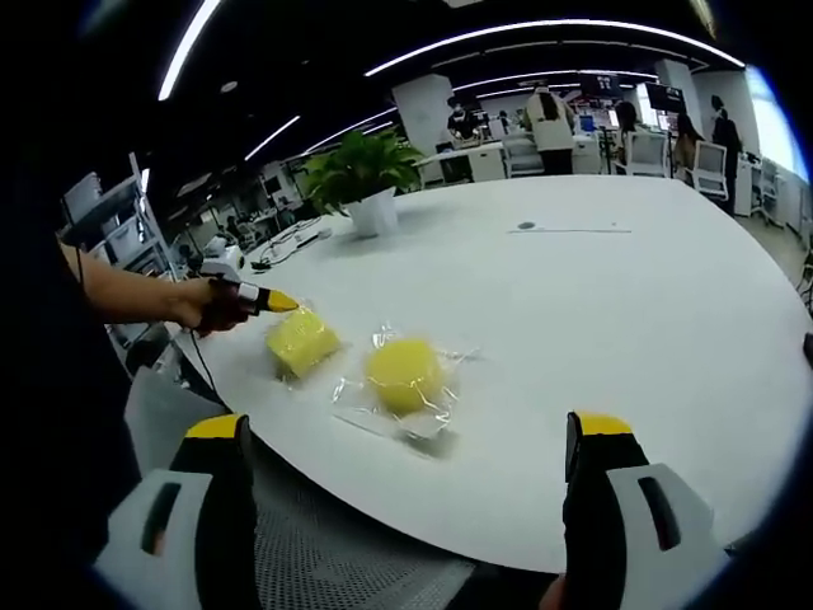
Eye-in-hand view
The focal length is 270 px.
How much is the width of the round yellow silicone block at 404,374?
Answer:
0.070 m
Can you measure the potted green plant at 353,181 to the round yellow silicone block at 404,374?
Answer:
0.619 m
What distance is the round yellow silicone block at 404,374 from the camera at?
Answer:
0.258 m
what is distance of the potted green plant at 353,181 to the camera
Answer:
0.696 m
